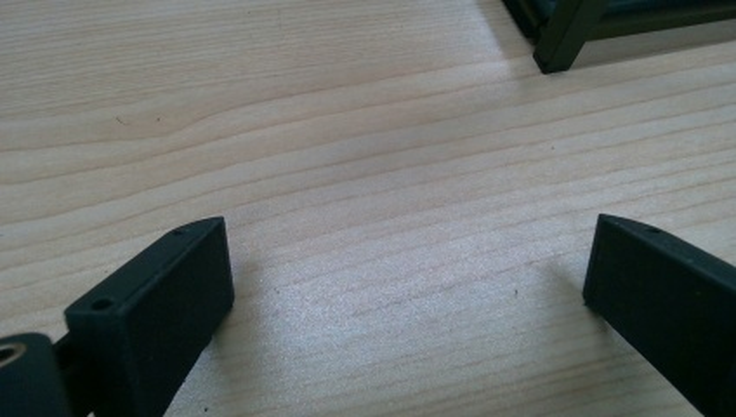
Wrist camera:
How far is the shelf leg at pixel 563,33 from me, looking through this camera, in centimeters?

9.6 cm.

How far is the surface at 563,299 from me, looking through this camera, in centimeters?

7.9 cm.

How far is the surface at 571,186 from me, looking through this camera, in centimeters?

9.1 cm.

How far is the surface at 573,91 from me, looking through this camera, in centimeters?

10.5 cm.

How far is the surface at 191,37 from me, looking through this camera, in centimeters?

11.4 cm.

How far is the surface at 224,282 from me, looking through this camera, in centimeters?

6.8 cm.

